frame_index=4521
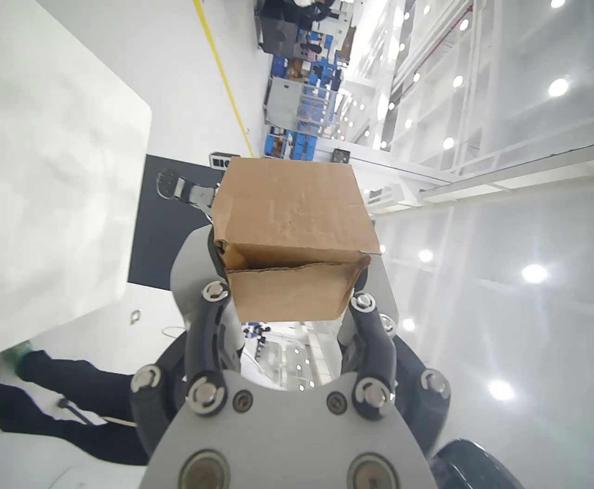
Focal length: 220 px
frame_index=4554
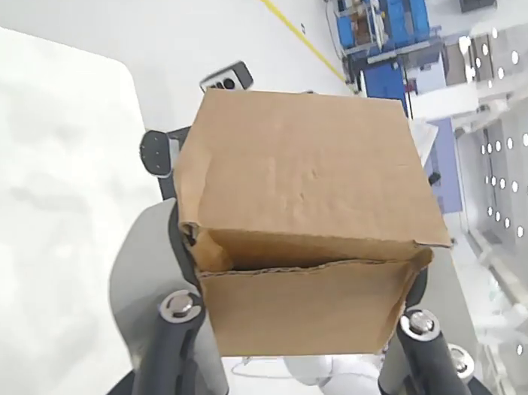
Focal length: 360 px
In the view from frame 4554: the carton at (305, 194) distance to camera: 10.5 centimeters
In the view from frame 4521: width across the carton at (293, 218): 7.3 centimeters
